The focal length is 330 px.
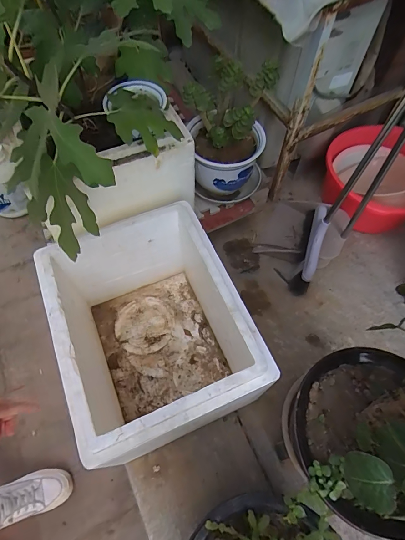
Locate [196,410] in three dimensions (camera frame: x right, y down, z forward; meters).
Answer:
(-0.011, 0.253, 0.604)

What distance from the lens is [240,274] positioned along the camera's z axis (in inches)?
42.44

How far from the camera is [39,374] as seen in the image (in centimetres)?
104.4

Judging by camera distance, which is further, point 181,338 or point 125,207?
point 181,338

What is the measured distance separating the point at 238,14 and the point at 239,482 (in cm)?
131.5

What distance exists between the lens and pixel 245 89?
82.0cm

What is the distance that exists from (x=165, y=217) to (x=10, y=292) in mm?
721

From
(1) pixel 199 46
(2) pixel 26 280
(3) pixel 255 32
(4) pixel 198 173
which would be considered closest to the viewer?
(4) pixel 198 173

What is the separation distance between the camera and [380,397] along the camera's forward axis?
63.8 cm

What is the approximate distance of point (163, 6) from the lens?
1.906 feet

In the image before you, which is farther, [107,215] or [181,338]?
[181,338]

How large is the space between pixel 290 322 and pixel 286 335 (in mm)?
43

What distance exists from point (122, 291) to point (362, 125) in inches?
38.86

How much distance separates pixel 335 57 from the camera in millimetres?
943

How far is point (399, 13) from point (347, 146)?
0.388m

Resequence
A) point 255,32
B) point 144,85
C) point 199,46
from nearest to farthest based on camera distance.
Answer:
point 144,85
point 255,32
point 199,46

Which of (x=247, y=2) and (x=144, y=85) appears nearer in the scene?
(x=144, y=85)

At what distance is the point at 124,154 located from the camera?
71.5cm

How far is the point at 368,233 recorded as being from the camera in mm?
1130

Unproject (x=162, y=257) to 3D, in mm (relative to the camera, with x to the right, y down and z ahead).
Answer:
(-110, -33, 912)

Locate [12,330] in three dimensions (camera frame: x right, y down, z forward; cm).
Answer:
(-62.8, 20.1, 110.7)

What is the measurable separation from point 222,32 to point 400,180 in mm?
755

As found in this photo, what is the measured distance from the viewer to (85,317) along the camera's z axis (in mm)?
917
